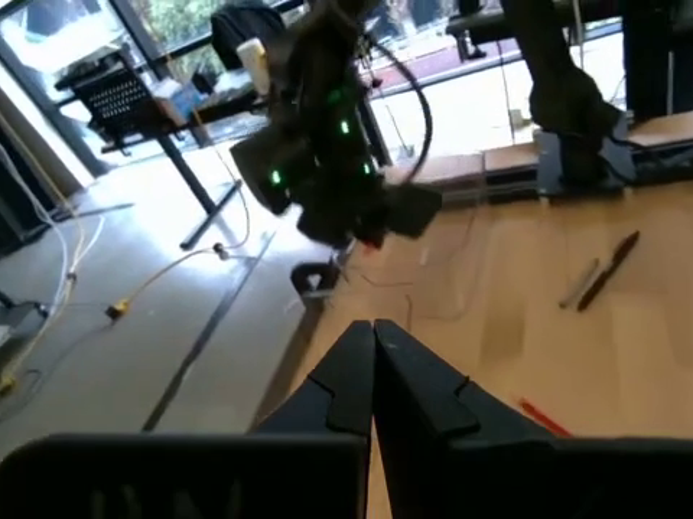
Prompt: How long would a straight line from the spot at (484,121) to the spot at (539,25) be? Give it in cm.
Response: 224.5 cm

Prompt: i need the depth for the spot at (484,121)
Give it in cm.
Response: The spot at (484,121) sits about 266.9 cm away.

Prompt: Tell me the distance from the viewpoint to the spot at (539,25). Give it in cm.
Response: Depth: 55.1 cm.

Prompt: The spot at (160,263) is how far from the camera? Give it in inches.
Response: Around 121.7 in.

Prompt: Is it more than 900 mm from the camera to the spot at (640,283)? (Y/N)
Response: N

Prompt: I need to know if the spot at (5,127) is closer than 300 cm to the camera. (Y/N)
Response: N

